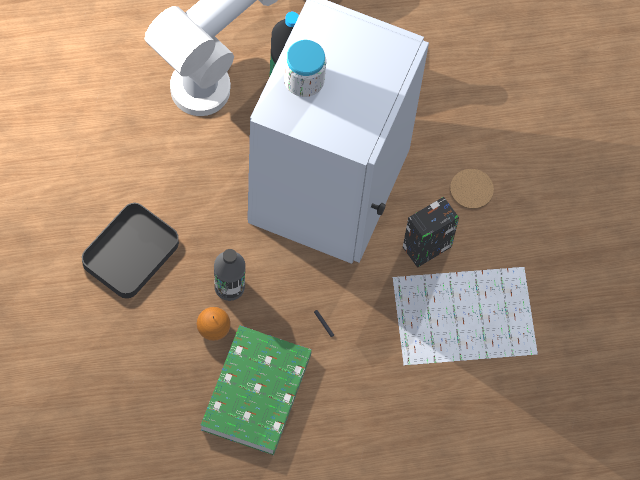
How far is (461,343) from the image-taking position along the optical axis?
15.166 feet

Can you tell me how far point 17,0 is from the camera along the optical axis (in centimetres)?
492.7

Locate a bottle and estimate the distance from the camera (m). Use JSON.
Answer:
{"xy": [229, 275], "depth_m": 4.524}

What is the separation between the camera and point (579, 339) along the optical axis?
4638mm

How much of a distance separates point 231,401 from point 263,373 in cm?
9.4

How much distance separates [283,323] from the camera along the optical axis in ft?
15.171

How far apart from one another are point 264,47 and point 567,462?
47.29 inches

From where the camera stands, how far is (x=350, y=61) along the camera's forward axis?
14.208ft

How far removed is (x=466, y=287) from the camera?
4.678 m

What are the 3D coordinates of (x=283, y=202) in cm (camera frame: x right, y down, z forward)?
(-7.9, -8.1, 454.8)

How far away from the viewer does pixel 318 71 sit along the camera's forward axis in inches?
165.94

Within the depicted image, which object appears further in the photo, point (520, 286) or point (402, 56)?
point (520, 286)

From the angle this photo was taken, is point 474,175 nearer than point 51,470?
No

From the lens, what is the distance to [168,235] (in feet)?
15.404

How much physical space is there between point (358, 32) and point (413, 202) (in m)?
0.543

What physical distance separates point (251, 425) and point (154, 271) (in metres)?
0.424

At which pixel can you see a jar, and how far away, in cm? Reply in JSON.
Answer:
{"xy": [305, 68], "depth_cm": 420.4}

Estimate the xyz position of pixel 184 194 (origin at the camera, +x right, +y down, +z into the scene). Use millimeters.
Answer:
(-305, -103, 4741)
